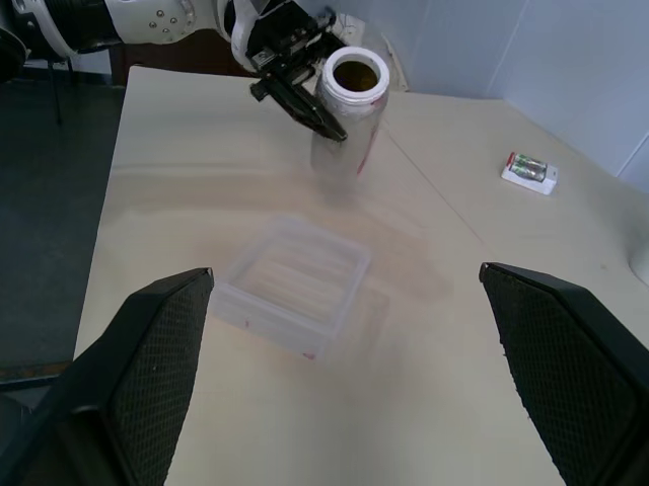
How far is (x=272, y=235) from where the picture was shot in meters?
0.395

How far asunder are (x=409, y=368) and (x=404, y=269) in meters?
0.113

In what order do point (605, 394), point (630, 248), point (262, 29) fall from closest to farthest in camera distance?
point (605, 394) → point (262, 29) → point (630, 248)

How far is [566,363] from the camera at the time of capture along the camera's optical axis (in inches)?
2.75

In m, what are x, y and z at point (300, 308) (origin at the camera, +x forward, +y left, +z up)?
(0.329, 0.017, -0.055)

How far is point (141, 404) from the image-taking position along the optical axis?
0.205 ft

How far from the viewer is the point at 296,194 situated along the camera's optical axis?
459mm

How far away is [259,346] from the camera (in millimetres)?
293

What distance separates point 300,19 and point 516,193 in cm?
40.2

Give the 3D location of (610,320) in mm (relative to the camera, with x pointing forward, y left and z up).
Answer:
(68, -49, -13)

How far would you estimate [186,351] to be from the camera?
8.2 cm

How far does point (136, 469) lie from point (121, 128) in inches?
20.55

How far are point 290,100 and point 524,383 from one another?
0.283 metres

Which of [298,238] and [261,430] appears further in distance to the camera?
[298,238]

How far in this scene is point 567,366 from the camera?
0.228 feet

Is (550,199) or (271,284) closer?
(271,284)

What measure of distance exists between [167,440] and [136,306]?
25 mm

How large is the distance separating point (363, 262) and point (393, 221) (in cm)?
9.1

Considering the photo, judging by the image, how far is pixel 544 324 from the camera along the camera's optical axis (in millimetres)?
76

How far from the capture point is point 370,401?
27.6 centimetres

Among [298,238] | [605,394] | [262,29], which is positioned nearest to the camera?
[605,394]

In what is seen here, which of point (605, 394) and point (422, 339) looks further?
point (422, 339)

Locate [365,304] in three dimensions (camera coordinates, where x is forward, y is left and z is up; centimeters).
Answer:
(34.7, -3.8, -5.4)
